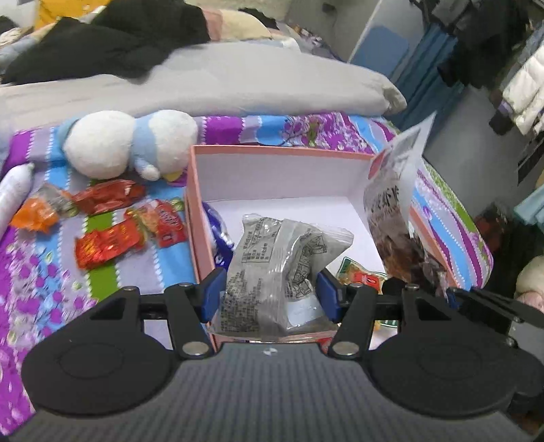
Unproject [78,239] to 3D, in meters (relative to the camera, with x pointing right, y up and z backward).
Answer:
(-0.269, -0.037, -0.277)

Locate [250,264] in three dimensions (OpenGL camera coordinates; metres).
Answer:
(-0.012, -0.027, -0.136)

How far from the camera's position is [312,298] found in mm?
132

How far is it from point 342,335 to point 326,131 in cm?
64.6

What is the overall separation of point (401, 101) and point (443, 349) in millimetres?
1147

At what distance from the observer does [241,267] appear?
0.14m

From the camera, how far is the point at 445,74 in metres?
1.05

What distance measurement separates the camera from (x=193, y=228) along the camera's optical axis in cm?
30.6

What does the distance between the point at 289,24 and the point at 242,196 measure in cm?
184.3

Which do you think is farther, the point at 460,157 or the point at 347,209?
the point at 460,157

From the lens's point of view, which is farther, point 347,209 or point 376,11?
point 376,11

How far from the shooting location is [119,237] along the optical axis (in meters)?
0.30

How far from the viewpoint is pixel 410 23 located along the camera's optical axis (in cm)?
142.5

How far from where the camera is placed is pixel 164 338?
10.10 inches

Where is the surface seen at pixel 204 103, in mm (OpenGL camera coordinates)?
(-142, 229, -486)

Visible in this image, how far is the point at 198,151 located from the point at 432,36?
2444 millimetres

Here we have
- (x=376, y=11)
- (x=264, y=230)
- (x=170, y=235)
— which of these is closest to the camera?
(x=264, y=230)

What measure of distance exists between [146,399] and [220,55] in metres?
0.83

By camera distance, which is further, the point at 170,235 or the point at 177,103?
the point at 177,103

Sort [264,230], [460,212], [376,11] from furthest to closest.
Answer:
[376,11], [460,212], [264,230]

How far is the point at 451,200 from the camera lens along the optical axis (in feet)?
2.33

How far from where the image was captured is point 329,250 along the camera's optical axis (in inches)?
5.49

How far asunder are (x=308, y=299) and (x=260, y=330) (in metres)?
0.03
